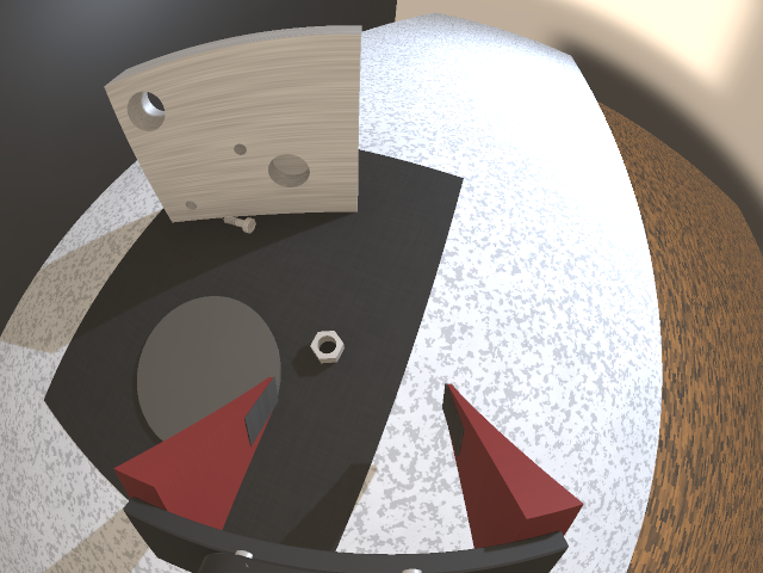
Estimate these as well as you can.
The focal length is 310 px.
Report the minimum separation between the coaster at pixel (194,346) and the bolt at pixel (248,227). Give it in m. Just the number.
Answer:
0.05
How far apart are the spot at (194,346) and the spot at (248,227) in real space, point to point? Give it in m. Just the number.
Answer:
0.09
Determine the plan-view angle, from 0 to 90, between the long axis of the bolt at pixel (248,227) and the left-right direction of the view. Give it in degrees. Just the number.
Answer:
18
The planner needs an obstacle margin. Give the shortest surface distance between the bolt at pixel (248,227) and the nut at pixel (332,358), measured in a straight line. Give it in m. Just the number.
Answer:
0.10
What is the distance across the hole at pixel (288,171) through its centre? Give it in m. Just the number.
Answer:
0.03
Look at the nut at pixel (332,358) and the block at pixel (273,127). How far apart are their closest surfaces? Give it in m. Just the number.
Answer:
0.10
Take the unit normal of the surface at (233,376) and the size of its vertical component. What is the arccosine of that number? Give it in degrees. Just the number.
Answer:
0
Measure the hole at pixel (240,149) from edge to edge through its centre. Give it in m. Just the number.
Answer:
0.01
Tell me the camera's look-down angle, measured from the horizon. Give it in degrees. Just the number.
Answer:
59
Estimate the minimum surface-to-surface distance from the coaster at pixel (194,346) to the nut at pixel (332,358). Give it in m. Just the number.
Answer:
0.02
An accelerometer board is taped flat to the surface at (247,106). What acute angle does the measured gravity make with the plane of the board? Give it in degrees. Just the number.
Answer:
0
